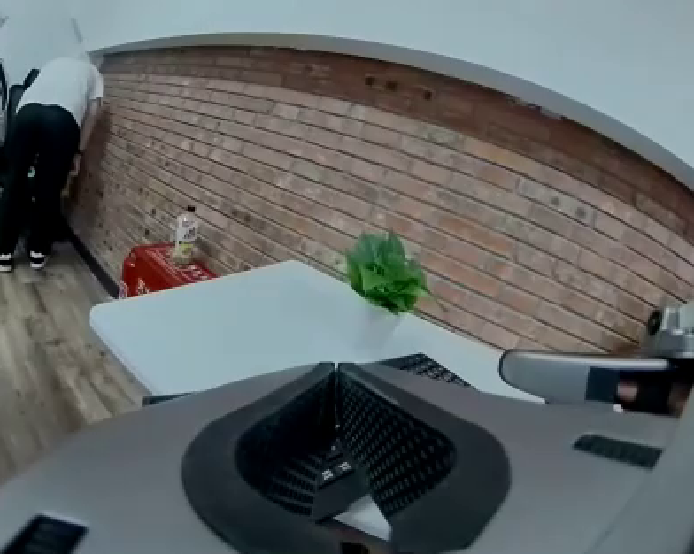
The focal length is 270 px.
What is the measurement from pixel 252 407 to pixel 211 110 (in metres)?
1.24

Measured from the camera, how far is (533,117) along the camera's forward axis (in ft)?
1.91

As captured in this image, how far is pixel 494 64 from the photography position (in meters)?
0.48

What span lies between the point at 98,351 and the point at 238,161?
1034 millimetres

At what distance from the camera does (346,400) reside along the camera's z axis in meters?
0.11

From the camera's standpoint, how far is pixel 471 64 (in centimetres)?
50.4

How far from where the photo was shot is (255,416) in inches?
2.84

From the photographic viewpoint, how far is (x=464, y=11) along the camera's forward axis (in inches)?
18.34

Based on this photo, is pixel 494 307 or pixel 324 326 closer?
pixel 324 326

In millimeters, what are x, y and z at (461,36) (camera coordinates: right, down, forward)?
(307, -604, 486)

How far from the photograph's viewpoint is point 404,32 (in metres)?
0.53

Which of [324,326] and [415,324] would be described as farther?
[415,324]

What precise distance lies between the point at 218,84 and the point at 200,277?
2.725 feet

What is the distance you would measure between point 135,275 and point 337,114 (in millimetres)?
983

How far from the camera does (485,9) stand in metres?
0.45

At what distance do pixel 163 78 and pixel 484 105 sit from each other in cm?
153.7

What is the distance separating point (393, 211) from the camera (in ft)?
2.46

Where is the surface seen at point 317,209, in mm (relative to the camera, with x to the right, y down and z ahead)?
(-93, -214, 821)

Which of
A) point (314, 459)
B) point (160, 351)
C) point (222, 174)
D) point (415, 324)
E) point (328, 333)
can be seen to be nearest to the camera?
point (314, 459)

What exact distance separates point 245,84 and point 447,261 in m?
1.00

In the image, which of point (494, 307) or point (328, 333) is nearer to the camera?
point (328, 333)

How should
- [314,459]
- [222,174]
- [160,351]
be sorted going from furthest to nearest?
[222,174] → [160,351] → [314,459]

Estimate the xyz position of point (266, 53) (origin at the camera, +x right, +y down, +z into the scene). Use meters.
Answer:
(-0.316, -0.871, 0.795)
